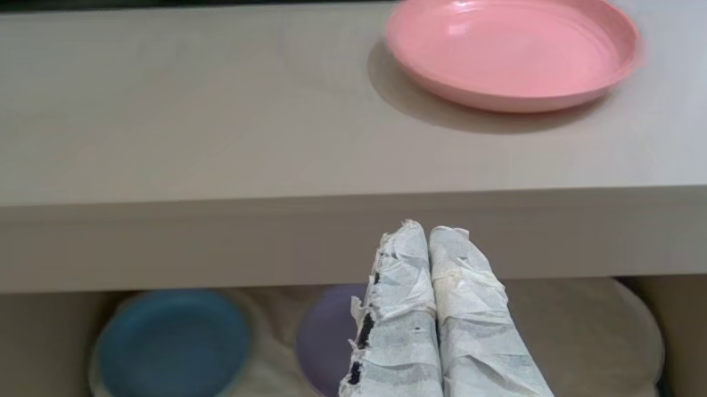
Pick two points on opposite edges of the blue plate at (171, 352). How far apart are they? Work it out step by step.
Physical size ~ 19.5 cm
Endpoints: (94, 352), (249, 352)
Size in the image = 249 - 94 = 155 px
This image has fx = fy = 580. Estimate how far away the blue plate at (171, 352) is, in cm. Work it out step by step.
Distance = focal length * physical size / size in the image = 580 * 19.5 / 155 = 73.0 cm
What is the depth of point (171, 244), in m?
0.396
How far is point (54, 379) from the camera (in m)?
0.665
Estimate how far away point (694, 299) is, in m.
0.708
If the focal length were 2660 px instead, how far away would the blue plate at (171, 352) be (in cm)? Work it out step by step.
Distance = focal length * physical size / size in the image = 2660 * 19.5 / 155 = 334.6 cm
